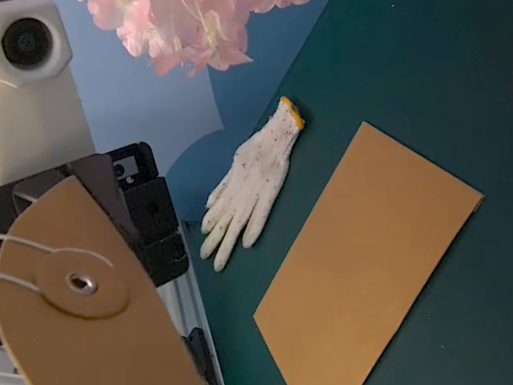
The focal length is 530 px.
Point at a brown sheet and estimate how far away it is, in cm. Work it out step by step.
Location: (393, 205)
Opposite edges: (284, 377), (423, 158)
Size in pixels = sqrt((423 - 284)**2 + (377 - 158)**2) = 259 px
Actual size ~ 23.4 cm
Distance from the camera = focal length * actual size / size in pixels = 530 * 23.4 / 259 = 47.9 cm
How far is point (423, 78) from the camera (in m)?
0.508
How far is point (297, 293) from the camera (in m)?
0.545
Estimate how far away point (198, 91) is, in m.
0.805
